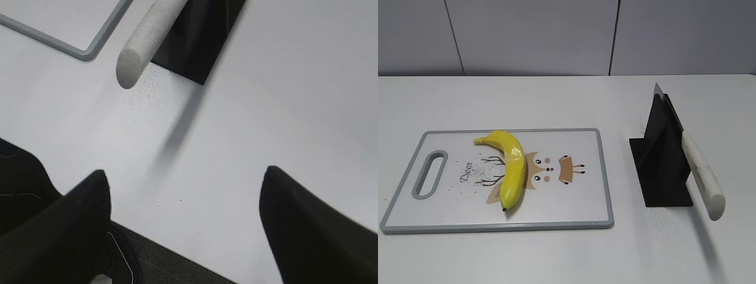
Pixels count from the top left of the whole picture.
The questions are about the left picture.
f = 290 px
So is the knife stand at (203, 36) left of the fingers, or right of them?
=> right
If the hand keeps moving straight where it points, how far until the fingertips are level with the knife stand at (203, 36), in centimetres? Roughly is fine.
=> 28
